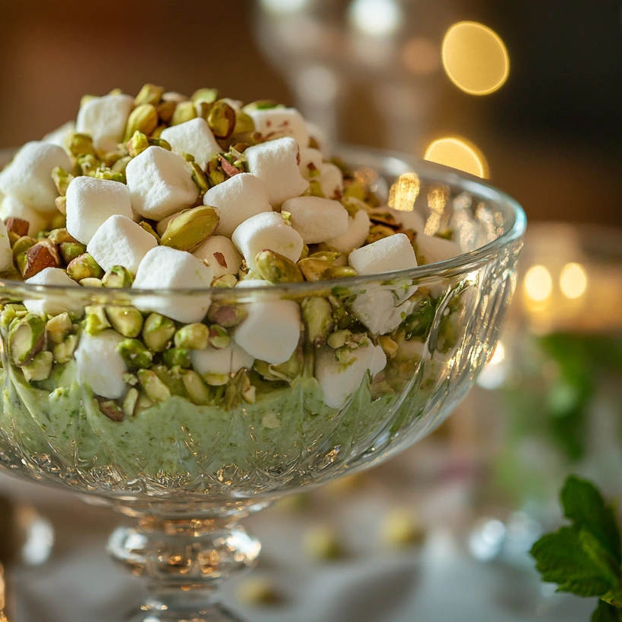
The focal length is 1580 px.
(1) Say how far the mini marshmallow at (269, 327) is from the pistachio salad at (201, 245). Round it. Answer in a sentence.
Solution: Measured point to point, the mini marshmallow at (269, 327) and the pistachio salad at (201, 245) are 5 centimetres apart.
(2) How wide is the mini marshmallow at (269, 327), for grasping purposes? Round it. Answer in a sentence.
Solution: The width of the mini marshmallow at (269, 327) is 2 centimetres.
